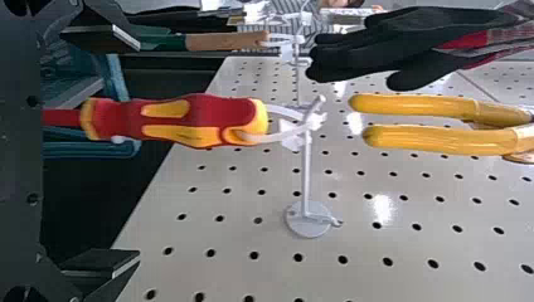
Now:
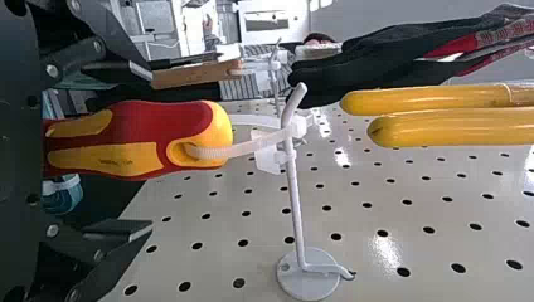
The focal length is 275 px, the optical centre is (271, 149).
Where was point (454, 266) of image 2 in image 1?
[414, 225]
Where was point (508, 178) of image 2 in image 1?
[481, 162]
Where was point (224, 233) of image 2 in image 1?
[247, 183]
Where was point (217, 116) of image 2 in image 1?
[259, 111]
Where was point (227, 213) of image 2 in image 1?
[249, 167]
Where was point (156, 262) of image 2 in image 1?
[197, 200]
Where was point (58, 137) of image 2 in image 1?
[150, 116]
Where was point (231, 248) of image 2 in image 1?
[252, 195]
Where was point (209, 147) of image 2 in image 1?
[252, 133]
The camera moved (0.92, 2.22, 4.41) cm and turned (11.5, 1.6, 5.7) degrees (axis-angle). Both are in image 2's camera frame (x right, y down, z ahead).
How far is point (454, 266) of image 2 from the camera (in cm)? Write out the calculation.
Same point in image 1: (414, 225)
Lens distortion: small
With the camera's turn undone = (414, 225) rotated by (-11.5, -1.6, -5.7) degrees = (425, 271)
Disparity in x = 425 - 454 = -29 px
Pixels from centre = 425 - 271 = 154 px
Depth = (focal length · move right - pixels from centre · move ahead) / disparity = (275 · 0.92 - 154 · 4.41) / (-29) = (253 - 679.14) / (-29) = -426.14 / (-29) = 14.7 cm
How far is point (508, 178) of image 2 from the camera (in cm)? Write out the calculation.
Same point in image 1: (481, 162)
Lens distortion: small
With the camera's turn undone = (481, 162) rotated by (-11.5, -1.6, -5.7) degrees = (477, 197)
Disparity in x = 477 - 508 = -31 px
Pixels from centre = 477 - 271 = 206 px
Depth = (focal length · move right - pixels from centre · move ahead) / disparity = (275 · 0.92 - 206 · 4.41) / (-31) = (253 - 908.46) / (-31) = -655.46 / (-31) = 21.1 cm
